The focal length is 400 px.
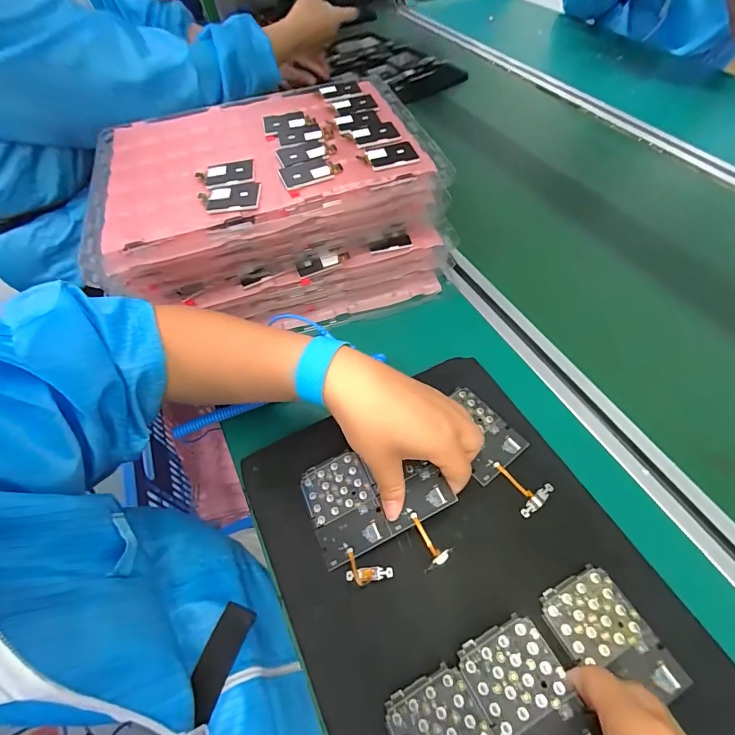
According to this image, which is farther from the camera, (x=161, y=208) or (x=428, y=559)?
(x=161, y=208)

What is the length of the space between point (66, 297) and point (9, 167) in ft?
1.601

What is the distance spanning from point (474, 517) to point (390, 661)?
0.116 m

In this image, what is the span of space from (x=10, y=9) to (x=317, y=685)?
747 mm

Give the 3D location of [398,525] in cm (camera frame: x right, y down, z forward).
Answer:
(2.3, 11.9, 29.8)

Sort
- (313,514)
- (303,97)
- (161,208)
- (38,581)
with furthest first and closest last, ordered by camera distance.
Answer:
1. (303,97)
2. (161,208)
3. (313,514)
4. (38,581)

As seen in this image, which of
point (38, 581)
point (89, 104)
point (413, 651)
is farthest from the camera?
point (89, 104)

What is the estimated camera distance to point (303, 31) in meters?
0.682

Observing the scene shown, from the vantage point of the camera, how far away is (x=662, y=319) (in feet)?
1.408

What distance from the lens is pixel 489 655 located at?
0.250m

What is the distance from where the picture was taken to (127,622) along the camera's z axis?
0.776 feet

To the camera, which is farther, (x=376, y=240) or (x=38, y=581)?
(x=376, y=240)

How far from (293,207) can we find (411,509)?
0.282m

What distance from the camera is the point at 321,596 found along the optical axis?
28.9 cm

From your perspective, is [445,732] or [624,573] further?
[624,573]

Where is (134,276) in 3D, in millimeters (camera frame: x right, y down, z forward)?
(-218, -85, 372)

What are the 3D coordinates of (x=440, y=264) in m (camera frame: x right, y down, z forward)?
(0.084, -0.119, 0.460)

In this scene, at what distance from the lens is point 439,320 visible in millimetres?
451

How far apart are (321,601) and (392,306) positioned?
0.979 feet

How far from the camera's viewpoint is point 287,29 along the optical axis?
0.663 metres

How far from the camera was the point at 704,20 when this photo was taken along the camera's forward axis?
935 millimetres

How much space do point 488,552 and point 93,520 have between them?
0.876 feet

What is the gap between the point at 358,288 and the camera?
0.450m
